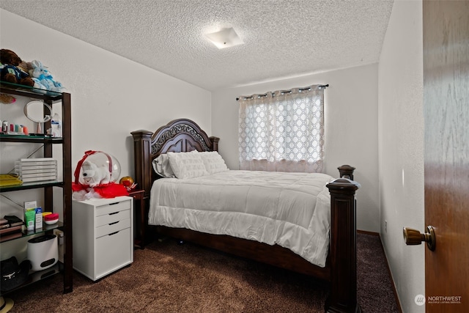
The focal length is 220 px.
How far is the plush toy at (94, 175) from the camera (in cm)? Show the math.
Edges: (81, 175), (110, 175)
Physical span ≈ 29.4 cm
Span in pixels = 110 - 81 = 29 px
Depth = focal length · physical span / span in pixels = 220 · 29.4 / 29 = 223.0 cm
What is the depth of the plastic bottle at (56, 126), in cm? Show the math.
Edges: (55, 112), (56, 137)
Physical span ≈ 22.0 cm
Span in pixels = √((56 - 55)² + (137 - 112)²) = 25 px
Depth = focal length · physical span / span in pixels = 220 · 22.0 / 25 = 193.6 cm
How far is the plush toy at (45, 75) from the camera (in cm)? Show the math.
Edges: (31, 61), (59, 93)
Physical span ≈ 36.4 cm
Span in pixels = √((59 - 31)² + (93 - 61)²) = 43 px
Depth = focal length · physical span / span in pixels = 220 · 36.4 / 43 = 186.2 cm
